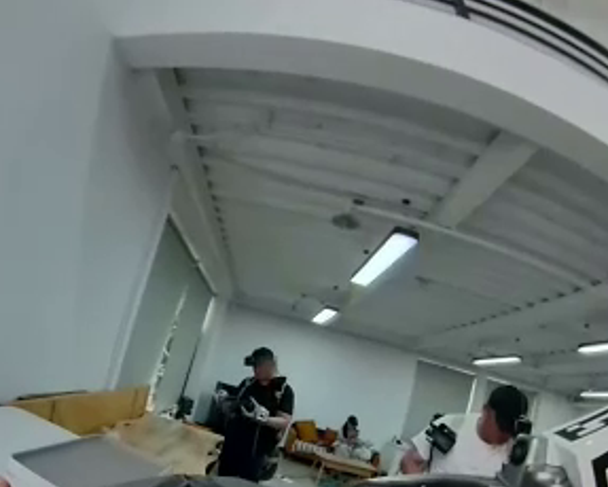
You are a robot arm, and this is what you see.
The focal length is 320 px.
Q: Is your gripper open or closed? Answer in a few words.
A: Can't tell from this view
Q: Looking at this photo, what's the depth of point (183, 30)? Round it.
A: 1.3 meters
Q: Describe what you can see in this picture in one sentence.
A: A tilted view of a large white room with long ceiling lights, where a person in black and a person in a white shirt and dark cap are near cluttered work surfaces.
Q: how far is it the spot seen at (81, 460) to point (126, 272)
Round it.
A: 1.4 meters
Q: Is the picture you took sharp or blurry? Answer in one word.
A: Blurry
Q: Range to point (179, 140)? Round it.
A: 1.9 meters
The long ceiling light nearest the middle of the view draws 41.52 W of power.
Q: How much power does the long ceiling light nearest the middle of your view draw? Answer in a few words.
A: 41.52 W
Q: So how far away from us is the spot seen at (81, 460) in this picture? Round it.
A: 0.5 meters
